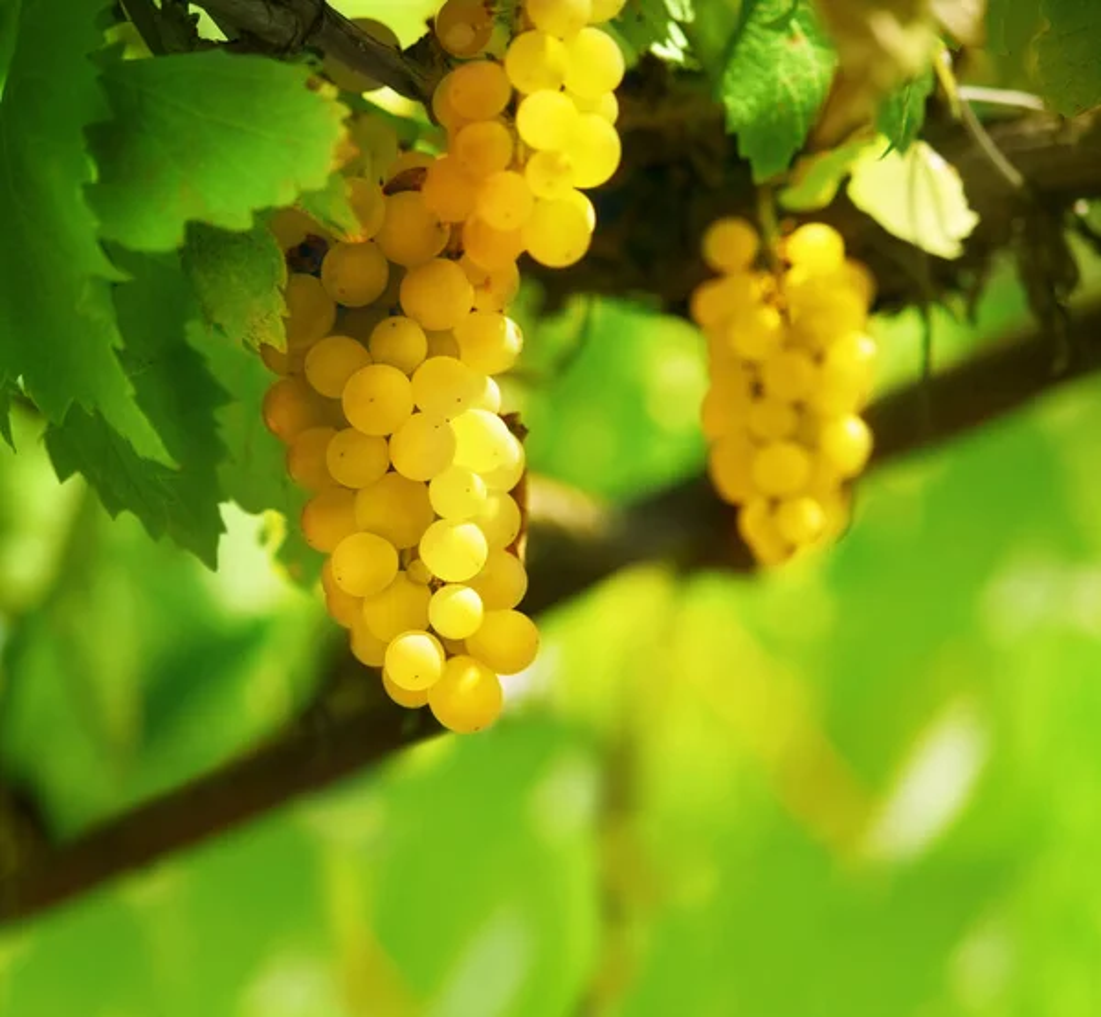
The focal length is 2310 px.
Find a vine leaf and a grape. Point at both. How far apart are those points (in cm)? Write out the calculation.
Vine leaf: at (206, 144), depth ≈ 48.0 cm
Grape: at (395, 509), depth ≈ 51.2 cm
Difference in the image plane ≈ 8.5 cm
Depth difference = 51.2 − 48.0 = 3.2 cm
Distance = √(difference in the image plane² + depth difference²) = √(8.5² + 3.2²) = 9.1 cm
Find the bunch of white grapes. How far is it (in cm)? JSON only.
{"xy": [404, 441], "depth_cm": 50.5}
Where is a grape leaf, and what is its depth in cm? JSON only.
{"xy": [164, 406], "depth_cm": 56.5}
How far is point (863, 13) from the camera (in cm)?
41.7
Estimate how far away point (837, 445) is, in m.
0.663
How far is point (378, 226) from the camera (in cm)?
51.1
